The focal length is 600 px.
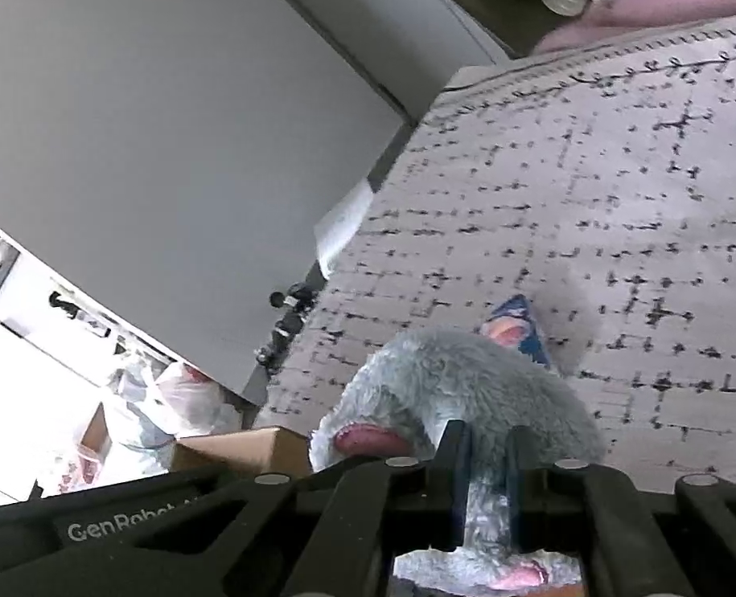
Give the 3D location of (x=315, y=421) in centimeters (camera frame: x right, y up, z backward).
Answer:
(-4.5, -10.2, -49.4)

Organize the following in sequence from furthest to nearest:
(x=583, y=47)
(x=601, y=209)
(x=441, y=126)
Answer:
(x=441, y=126) > (x=583, y=47) > (x=601, y=209)

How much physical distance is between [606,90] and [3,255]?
2433 mm

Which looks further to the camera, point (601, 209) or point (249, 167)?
point (249, 167)

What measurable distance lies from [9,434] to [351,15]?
2.15 meters

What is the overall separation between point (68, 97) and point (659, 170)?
1.28 metres

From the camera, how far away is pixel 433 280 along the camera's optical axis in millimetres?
476

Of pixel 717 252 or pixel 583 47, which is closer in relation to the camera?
pixel 717 252

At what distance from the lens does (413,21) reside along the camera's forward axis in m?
1.31

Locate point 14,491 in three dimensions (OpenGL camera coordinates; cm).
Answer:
(-183.5, -94.5, -254.9)

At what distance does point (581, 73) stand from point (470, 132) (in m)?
0.12

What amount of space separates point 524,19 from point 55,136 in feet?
3.45

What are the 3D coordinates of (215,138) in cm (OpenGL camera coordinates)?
(-38.5, 38.4, -140.8)

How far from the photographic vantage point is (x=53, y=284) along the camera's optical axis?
1510 millimetres

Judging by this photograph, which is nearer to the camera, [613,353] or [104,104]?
[613,353]

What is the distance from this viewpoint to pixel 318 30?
1518 millimetres

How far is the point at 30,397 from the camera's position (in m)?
2.25

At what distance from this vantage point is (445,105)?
2.057ft

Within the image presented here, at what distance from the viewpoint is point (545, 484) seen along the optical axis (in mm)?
95

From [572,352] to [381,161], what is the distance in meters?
1.40

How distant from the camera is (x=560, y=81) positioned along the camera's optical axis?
0.47 meters

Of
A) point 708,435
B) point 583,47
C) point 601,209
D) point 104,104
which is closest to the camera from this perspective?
point 708,435

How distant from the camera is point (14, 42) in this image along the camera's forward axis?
1.09 m
